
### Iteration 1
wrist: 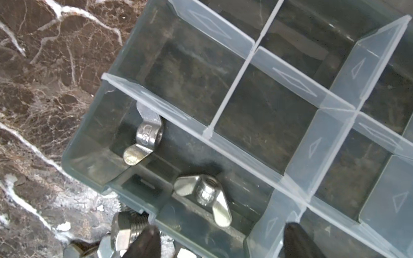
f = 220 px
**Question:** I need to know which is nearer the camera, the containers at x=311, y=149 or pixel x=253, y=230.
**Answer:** the containers at x=311, y=149


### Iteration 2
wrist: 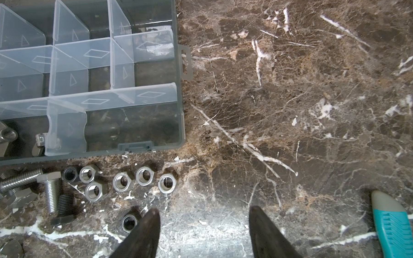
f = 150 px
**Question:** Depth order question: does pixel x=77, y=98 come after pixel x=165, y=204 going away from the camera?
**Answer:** no

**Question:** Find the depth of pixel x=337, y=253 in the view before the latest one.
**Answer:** 19.7 cm


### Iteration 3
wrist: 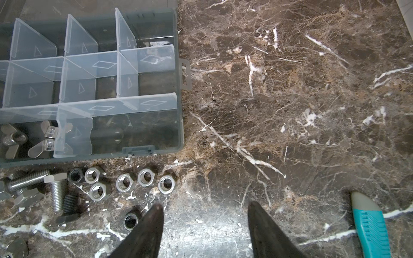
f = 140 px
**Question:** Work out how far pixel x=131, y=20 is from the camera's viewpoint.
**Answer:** 22.3 cm

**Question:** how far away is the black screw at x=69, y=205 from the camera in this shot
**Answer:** 20.1 cm

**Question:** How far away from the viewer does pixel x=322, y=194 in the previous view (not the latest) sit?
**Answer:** 20.7 cm

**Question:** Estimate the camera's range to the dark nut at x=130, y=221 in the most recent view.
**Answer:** 20.4 cm

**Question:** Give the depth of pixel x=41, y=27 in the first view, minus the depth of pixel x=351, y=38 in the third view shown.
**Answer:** -5.4 cm

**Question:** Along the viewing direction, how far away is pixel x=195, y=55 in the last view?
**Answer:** 25.4 cm

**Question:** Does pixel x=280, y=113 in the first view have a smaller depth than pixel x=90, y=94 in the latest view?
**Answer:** yes

